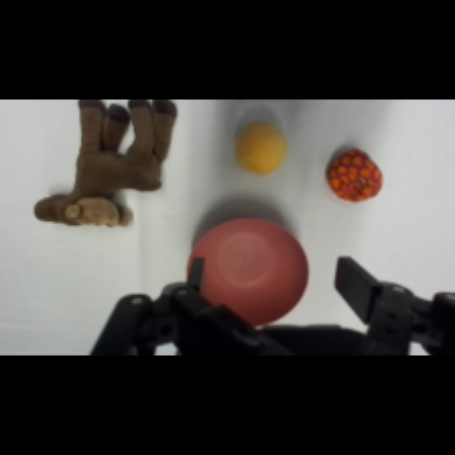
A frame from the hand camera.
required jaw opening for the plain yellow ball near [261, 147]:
0.064 meters
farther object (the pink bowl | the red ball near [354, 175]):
the pink bowl
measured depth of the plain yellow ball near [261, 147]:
0.303 meters
